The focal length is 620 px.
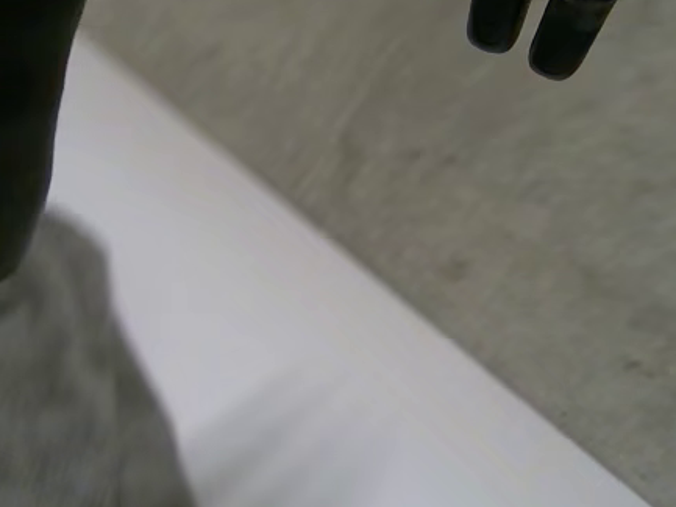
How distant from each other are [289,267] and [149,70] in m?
0.39

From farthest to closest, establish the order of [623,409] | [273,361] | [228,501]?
[623,409] → [273,361] → [228,501]

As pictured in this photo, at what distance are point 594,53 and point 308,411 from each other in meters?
0.44

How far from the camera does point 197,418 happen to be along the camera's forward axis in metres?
0.42

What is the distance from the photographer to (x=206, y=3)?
78.2 centimetres

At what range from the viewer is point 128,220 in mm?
557

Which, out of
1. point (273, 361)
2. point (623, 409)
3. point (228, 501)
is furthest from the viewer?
point (623, 409)

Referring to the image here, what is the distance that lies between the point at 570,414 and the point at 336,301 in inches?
11.18

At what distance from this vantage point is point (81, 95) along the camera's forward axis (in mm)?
706

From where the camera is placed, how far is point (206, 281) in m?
0.55

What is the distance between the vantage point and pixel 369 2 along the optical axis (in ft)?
2.27

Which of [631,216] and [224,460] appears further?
[631,216]

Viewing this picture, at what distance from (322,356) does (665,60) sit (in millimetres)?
428

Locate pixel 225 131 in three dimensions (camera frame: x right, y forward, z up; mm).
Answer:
(-150, 805, 162)

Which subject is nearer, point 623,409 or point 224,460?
point 224,460

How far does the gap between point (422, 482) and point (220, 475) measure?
17.8 cm

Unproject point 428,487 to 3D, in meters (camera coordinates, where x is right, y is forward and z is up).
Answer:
(0.071, 0.499, -0.183)

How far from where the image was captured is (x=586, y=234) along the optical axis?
2.113 feet

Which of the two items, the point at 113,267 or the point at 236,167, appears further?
the point at 236,167

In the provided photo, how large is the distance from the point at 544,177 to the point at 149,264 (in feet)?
1.34

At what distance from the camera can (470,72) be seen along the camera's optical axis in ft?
2.16

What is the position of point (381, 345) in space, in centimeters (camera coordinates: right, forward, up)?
(4.4, 63.2, -9.2)

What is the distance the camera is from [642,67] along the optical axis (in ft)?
1.94
